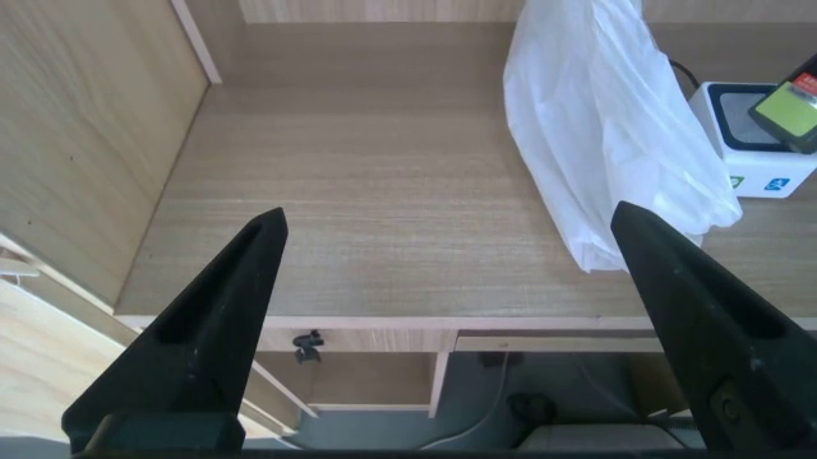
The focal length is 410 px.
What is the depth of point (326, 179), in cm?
44.0
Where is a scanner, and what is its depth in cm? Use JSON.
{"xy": [756, 168], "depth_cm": 40.8}
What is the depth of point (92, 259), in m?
0.340
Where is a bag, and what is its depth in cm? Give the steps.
Position in the image: (613, 128)
Endpoints: (526, 166), (679, 89)
Span in pixels = √((679 - 526)² + (166 - 89)²) = 171 px
Real span ≈ 13.9 cm
Distance = focal length × real span / span in pixels = 410 × 13.9 / 171 = 33.3 cm
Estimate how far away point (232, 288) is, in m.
0.092
